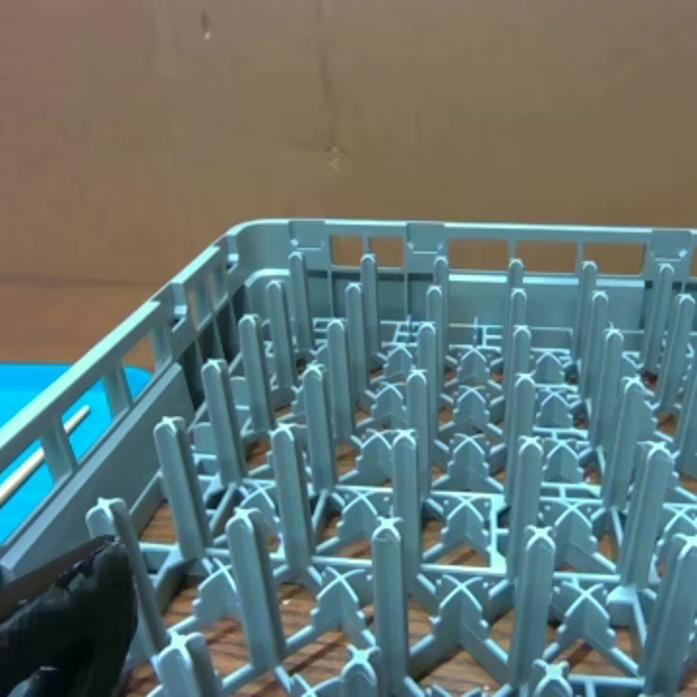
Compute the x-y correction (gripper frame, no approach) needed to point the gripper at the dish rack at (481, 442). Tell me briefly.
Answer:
Go 1.2 inches right and 5.6 inches down.
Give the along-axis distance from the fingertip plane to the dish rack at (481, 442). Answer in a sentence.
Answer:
The approach depth from the fingertips to the dish rack at (481, 442) is about 10.0 inches.
